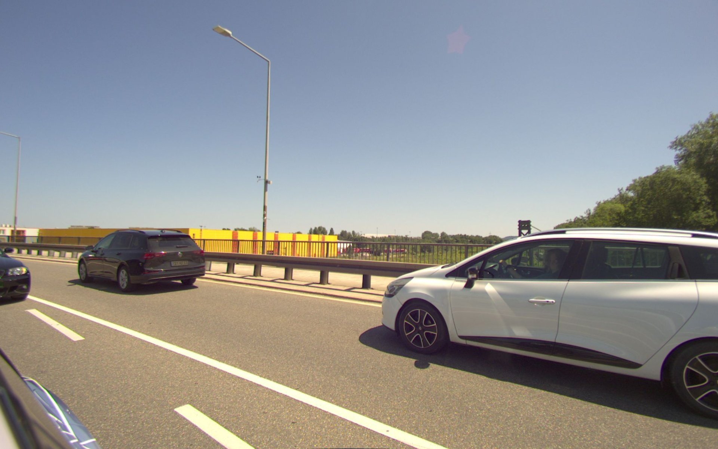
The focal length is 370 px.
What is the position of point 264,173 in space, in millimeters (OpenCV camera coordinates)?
(-3668, -2027, 15480)

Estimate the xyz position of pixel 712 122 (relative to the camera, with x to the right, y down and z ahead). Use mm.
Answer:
(64025, -17486, 66558)

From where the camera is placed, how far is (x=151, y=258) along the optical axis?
26.6 feet

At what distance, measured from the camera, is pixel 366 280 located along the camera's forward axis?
10.6 metres

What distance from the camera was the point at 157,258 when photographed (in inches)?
321

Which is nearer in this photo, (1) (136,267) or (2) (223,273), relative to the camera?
(1) (136,267)

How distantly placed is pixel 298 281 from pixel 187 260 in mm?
2873

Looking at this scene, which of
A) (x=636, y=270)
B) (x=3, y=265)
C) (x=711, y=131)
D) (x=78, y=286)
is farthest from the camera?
(x=711, y=131)

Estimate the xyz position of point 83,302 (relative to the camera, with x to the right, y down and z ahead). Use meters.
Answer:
(-5.53, 1.58, 7.64)

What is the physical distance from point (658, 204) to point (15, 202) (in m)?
88.7

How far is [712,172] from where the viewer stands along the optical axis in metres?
64.9

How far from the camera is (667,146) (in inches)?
2911

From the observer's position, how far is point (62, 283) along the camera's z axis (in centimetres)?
1036

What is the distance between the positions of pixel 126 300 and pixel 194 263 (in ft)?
4.93

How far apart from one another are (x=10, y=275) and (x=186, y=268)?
3.28m

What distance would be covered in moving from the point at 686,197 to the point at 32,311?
8544cm

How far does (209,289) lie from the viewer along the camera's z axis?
30.9 ft

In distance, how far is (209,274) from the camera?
8904mm

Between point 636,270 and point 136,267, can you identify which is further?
point 136,267

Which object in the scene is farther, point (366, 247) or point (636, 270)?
point (366, 247)

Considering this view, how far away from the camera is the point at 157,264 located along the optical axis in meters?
8.13

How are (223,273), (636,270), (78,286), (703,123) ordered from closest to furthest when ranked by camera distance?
1. (636,270)
2. (78,286)
3. (223,273)
4. (703,123)

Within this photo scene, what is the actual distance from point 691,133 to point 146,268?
94798 millimetres
